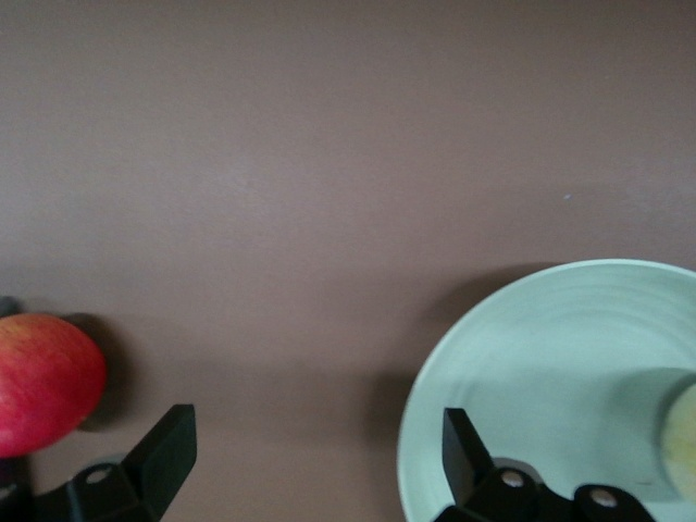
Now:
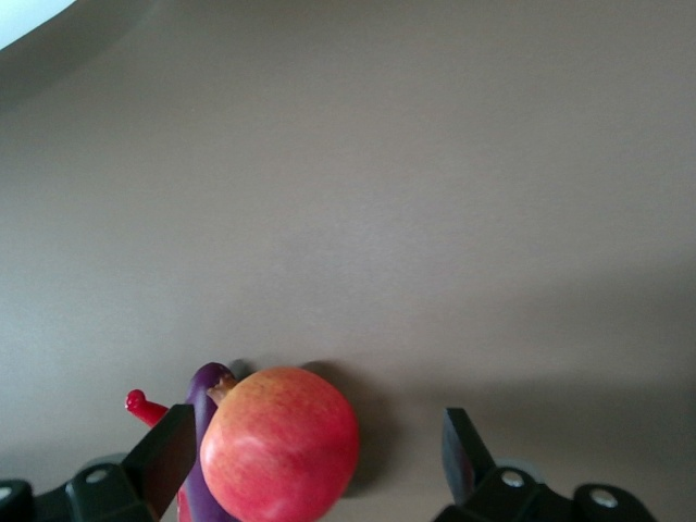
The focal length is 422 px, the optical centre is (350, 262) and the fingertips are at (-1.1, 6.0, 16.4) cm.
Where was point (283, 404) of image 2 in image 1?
[23, 350]
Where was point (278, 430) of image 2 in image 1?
[11, 372]
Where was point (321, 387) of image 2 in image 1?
[73, 340]
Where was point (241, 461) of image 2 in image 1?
out of view
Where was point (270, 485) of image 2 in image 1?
out of view
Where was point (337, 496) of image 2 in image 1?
[70, 430]
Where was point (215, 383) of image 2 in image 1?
out of view
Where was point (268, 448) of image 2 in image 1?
out of view
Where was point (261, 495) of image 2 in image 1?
out of view
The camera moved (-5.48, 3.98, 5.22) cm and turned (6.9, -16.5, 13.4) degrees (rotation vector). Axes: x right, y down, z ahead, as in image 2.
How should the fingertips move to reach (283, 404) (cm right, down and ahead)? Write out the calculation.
Same point in image 1: (23, 350)
Lens distortion: small
With the camera's turn undone = (23, 350) rotated by (-6.9, 16.5, -13.4) degrees = (206, 440)
Parallax in x = 206 - 283 = -77 px
Pixels from centre = 206 - 350 = -144 px
Depth = (focal length · move right - pixels from centre · move ahead) / parallax = (422 · (-5.48) - (-144) · 5.22) / (-77) = (-2312.56 - (-751.68)) / (-77) = -1560.88 / (-77) = 20.3 cm
Right of the camera = (x - centre x) · depth / focal length = (283 - 350) · 20.3 / 422 = -3.2 cm
Down from the camera = (y - centre y) · depth / focal length = (404 - 262) · 20.3 / 422 = 6.8 cm
From the fingertips = (right, down, depth) - fingertips = (-3.2, 6.8, 20.3) - (-1.1, 6.0, 16.4) = (-2.1, 0.8, 3.9) cm
Is that point where the fingertips would close? no
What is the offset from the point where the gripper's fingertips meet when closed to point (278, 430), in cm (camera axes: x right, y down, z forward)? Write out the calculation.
Same point in image 1: (11, 372)
Lens distortion: small
With the camera's turn undone = (11, 372) rotated by (-6.9, 16.5, -13.4) degrees = (201, 462)
Parallax in x = 201 - 278 = -77 px
Pixels from centre = 201 - 350 = -149 px
Depth = (focal length · move right - pixels from centre · move ahead) / parallax = (422 · (-5.48) - (-149) · 5.22) / (-77) = (-2312.56 - (-777.78)) / (-77) = -1534.78 / (-77) = 19.9 cm
Right of the camera = (x - centre x) · depth / focal length = (278 - 350) · 19.9 / 422 = -3.4 cm
Down from the camera = (y - centre y) · depth / focal length = (430 - 262) · 19.9 / 422 = 7.9 cm
From the fingertips = (right, down, depth) - fingertips = (-3.4, 7.9, 19.9) - (-1.1, 6.0, 16.4) = (-2.3, 1.9, 3.5) cm
Is that point where the fingertips would close? no
